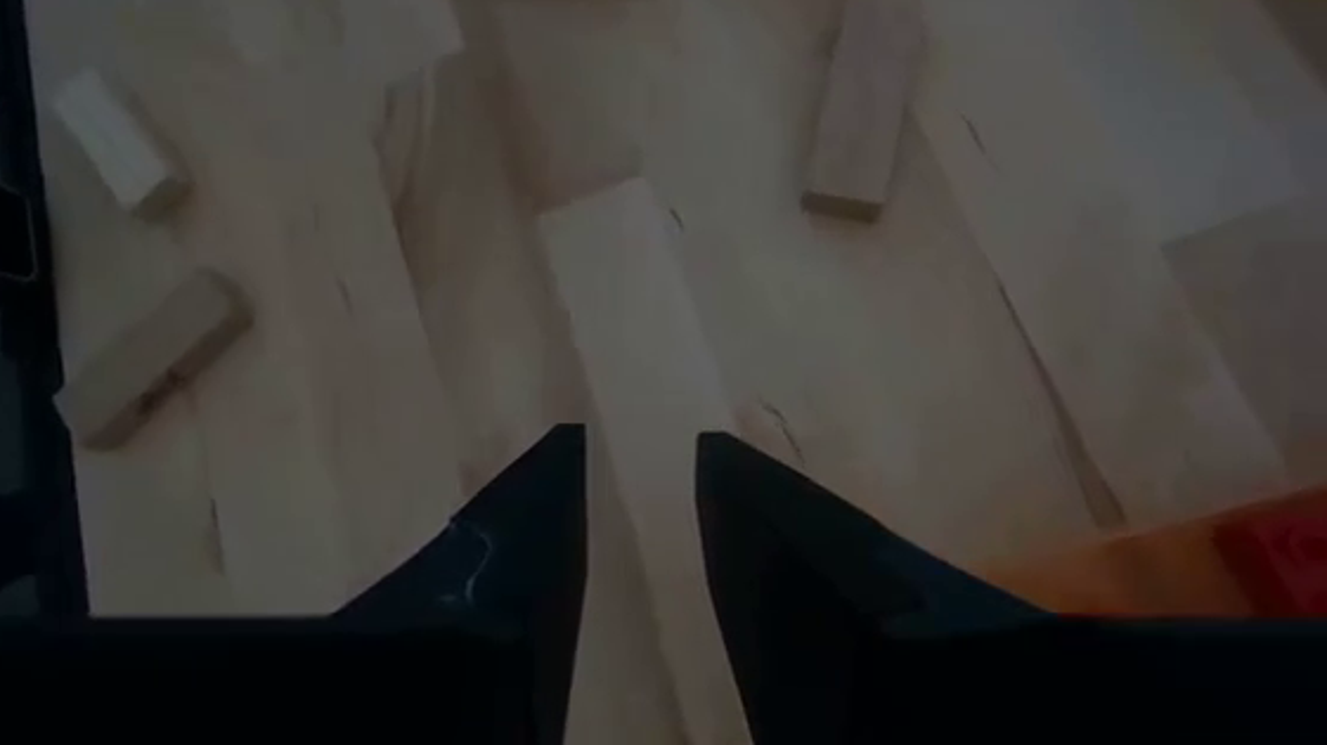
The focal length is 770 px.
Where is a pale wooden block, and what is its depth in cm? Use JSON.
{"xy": [878, 57], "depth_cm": 25.4}
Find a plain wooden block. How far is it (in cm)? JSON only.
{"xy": [178, 339], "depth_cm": 28.0}
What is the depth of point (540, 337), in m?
0.27
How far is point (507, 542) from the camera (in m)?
0.07
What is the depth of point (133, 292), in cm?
30.5
